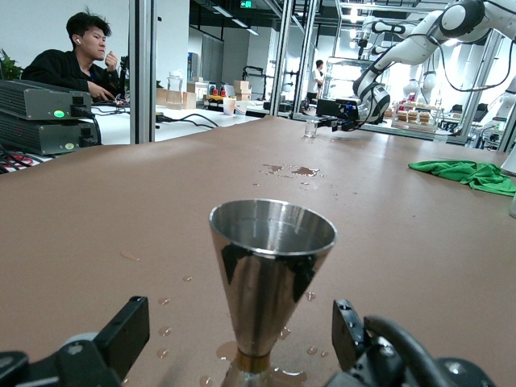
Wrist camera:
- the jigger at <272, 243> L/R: right
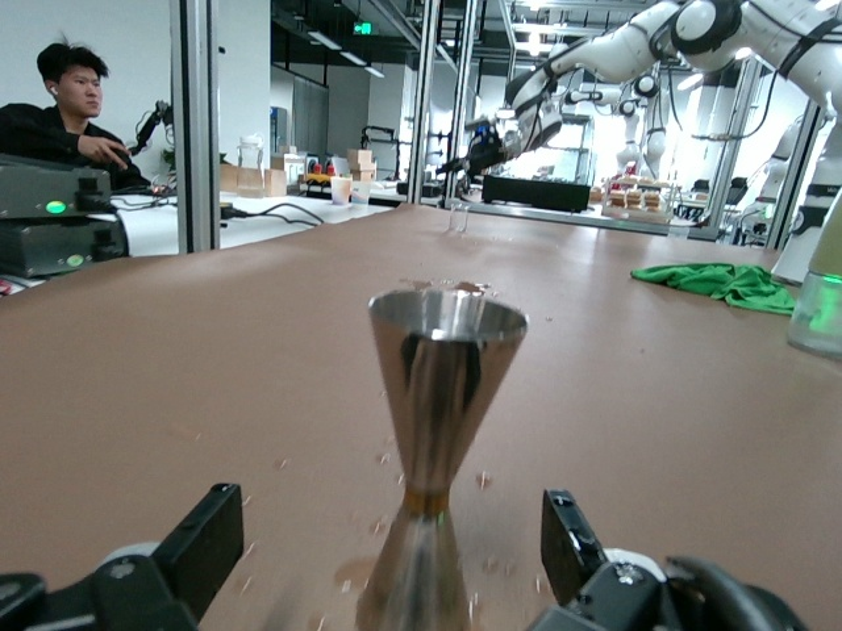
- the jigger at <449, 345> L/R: right
